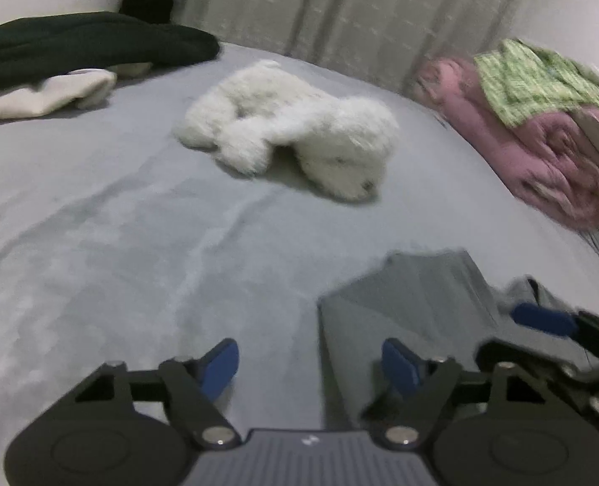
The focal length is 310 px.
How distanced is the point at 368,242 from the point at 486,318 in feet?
0.481

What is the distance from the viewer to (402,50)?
1770mm

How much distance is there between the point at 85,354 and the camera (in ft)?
0.479

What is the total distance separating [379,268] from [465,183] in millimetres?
432

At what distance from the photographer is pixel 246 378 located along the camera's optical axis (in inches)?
6.77

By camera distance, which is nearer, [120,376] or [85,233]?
[120,376]

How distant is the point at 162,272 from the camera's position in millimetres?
210

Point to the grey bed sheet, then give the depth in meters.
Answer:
(123, 226), 0.229 meters

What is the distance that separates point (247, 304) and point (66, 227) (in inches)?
6.59

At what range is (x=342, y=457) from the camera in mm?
51

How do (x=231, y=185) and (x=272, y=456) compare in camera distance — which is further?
(x=231, y=185)

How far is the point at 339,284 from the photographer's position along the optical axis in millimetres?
255

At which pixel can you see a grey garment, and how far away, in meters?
(417,293), 0.268 meters

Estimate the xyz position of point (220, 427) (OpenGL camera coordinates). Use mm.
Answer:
(-18, -41, -60)

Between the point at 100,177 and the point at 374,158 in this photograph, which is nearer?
the point at 100,177

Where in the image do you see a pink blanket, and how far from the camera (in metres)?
(535, 154), 0.664 metres

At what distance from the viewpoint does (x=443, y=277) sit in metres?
0.288

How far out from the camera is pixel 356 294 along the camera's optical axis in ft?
0.802

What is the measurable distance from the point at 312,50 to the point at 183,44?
4.982 ft

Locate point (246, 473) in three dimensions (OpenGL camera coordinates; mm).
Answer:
(-10, -43, -46)
